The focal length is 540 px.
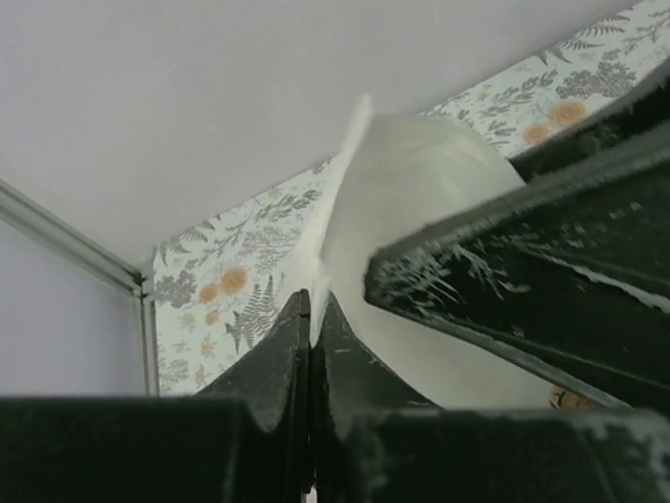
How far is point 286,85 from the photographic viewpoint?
0.653 m

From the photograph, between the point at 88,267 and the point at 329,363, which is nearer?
the point at 329,363

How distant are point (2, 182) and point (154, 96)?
0.727 feet

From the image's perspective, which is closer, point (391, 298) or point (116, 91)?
point (391, 298)

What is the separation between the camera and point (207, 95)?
0.634 metres

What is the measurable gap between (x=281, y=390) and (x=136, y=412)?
0.051m

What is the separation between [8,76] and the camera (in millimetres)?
548

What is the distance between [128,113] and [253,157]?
0.570ft

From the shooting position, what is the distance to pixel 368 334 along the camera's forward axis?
0.468 feet

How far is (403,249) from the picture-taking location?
12.2cm

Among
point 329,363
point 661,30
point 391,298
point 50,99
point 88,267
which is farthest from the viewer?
point 88,267

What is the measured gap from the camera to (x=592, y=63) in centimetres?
65.8

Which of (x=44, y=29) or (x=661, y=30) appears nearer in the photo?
(x=44, y=29)

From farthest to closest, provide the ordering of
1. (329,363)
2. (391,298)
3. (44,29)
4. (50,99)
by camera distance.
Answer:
(50,99)
(44,29)
(391,298)
(329,363)

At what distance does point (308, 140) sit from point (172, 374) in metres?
0.356

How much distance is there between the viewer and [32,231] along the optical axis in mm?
680

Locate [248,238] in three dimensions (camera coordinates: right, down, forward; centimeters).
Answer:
(-12.1, -1.8, 74.8)

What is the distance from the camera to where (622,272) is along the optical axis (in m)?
0.106

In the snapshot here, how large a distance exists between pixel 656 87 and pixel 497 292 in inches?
2.86

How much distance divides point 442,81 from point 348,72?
0.135 m

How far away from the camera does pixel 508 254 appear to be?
4.42 inches

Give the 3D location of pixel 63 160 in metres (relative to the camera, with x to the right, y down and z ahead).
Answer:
(-0.334, -0.113, 0.648)

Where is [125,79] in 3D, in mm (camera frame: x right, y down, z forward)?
(-234, -193, 589)
